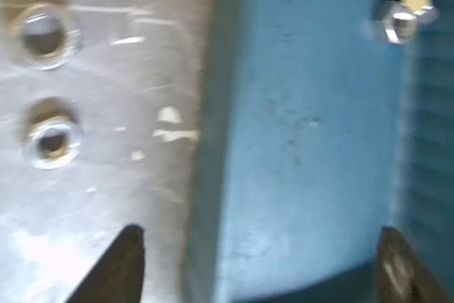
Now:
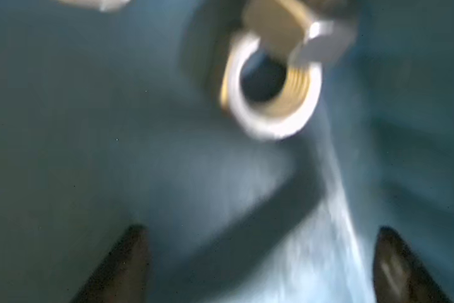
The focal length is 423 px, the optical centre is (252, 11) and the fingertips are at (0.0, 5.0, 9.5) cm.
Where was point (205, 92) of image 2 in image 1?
[375, 19]
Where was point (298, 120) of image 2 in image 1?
[403, 41]
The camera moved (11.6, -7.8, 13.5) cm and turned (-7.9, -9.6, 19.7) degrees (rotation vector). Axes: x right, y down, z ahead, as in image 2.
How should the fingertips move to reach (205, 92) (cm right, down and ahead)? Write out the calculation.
Same point in image 1: (375, 19)
Lens distortion: small
Without the rotation = (375, 19) rotated by (7.9, 9.6, -19.7) degrees = (442, -98)
Parallax in x = 442 - 205 = 237 px
Pixels from centre = 442 - 252 = 190 px
Depth = (focal length × move right - pixels from centre × move ahead) / parallax = (423 × 11.6 - 190 × 13.5) / 237 = (4906.8 - 2565) / 237 = 2341.8 / 237 = 9.9 cm
Right of the camera = (x - centre x) × depth / focal length = (205 - 252) × 9.9 / 423 = -1.1 cm
Down from the camera = (y - centre y) × depth / focal length = (92 - 11) × 9.9 / 423 = 1.9 cm
From the fingertips = (right, down, depth) - fingertips = (-1.1, 1.9, 9.9) - (0.0, 5.0, 9.5) = (-1.1, -3.1, 0.4) cm
Between the fingers? no
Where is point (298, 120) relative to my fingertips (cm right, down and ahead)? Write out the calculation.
Same point in image 1: (403, 41)
Lens distortion: small
Without the rotation = (403, 41) rotated by (7.9, 9.6, -19.7) degrees = (480, -87)
Parallax in y = -87 - 120 = -207 px
Pixels from centre = -87 - 11 = -98 px
Depth = (focal length × move down - pixels from centre × move ahead) / parallax = (423 × (-7.8) - (-98) × 13.5) / (-207) = (-3299.4 - (-1323)) / (-207) = -1976.4 / (-207) = 9.5 cm
Right of the camera ≈ 1.0 cm
Down from the camera ≈ 2.3 cm
From the fingertips = (right, down, depth) - fingertips = (1.0, 2.3, 9.5) - (0.0, 5.0, 9.5) = (1.0, -2.7, 0.0) cm
Between the fingers? no
